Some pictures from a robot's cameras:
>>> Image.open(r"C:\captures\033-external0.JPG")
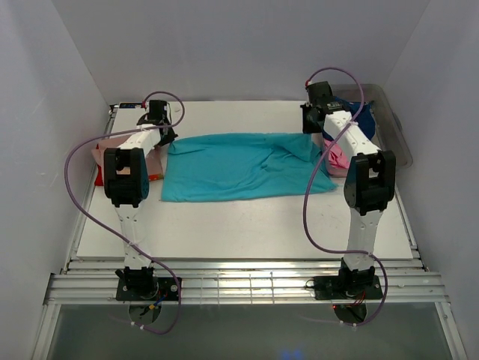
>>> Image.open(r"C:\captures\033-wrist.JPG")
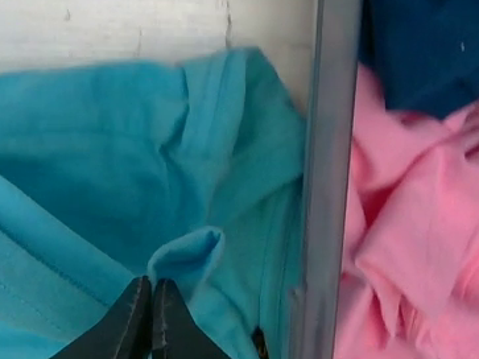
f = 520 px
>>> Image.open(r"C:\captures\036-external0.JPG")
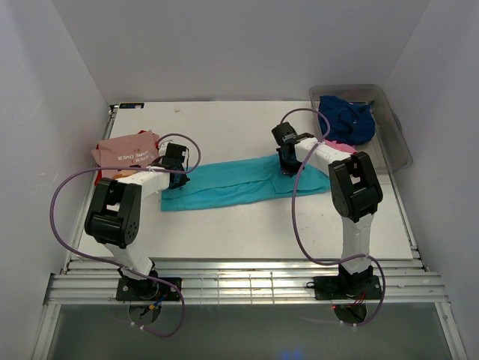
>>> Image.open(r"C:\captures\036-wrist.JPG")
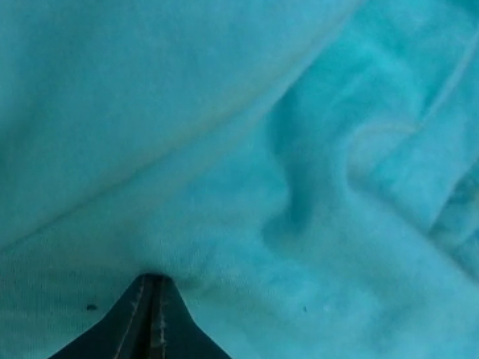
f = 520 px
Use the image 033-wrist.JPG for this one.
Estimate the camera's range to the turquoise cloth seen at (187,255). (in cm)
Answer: 16.0
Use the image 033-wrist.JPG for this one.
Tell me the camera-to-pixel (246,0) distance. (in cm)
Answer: 22.8
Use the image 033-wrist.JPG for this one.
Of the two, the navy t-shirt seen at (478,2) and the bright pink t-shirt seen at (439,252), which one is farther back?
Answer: bright pink t-shirt
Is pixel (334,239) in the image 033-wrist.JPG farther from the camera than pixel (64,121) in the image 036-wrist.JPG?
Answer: Yes
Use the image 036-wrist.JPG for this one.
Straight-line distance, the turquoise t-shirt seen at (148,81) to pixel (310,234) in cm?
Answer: 6.2
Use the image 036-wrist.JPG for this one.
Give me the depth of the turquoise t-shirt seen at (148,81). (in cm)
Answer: 12.1
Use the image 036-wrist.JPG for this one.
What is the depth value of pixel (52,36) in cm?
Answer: 11.5
